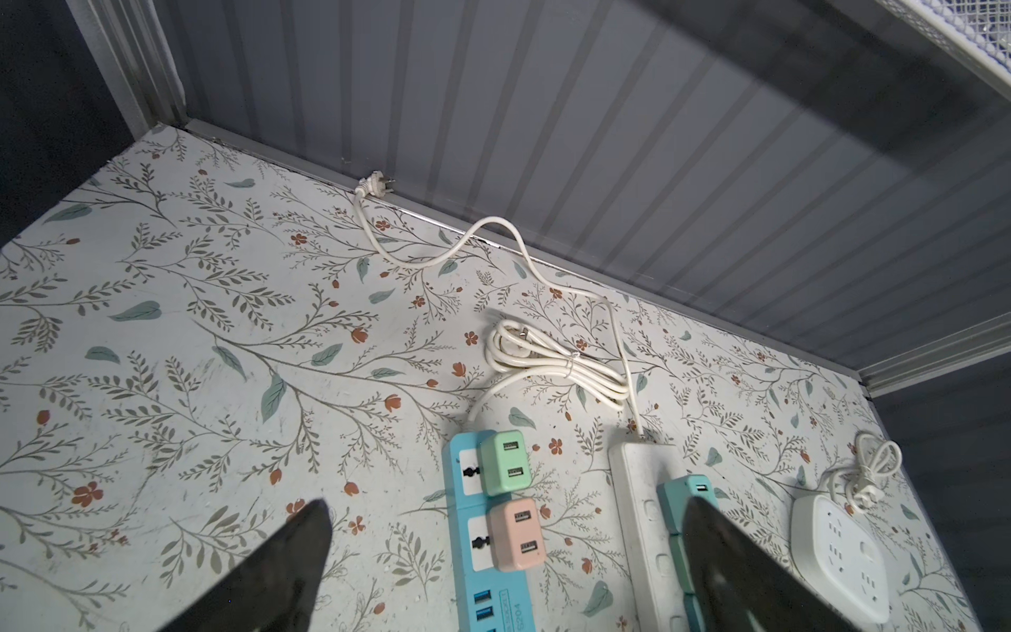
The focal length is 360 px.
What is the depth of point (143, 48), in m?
0.377
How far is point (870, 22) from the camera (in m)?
0.309
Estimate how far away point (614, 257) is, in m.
0.549
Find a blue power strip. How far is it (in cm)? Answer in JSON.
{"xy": [493, 593], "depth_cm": 26.6}
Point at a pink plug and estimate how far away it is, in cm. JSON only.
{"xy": [517, 541], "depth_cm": 24.8}
